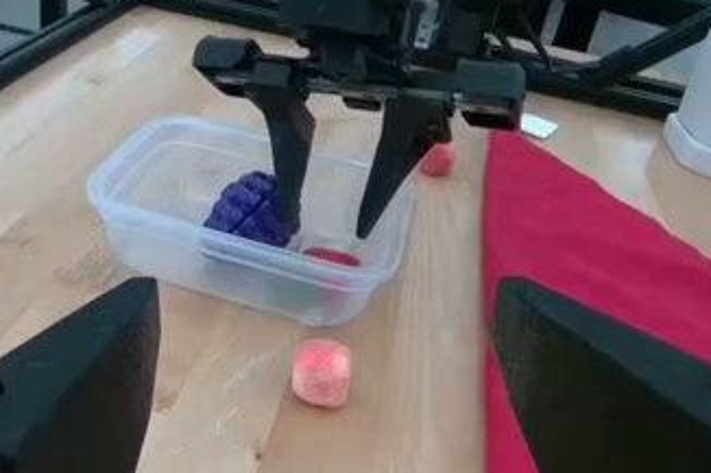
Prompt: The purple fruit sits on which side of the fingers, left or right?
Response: Looks like left.

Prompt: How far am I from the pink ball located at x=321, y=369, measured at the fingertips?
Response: My estimate: 8.9 inches.

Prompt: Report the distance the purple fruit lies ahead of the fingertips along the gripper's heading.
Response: 10.7 inches or so.

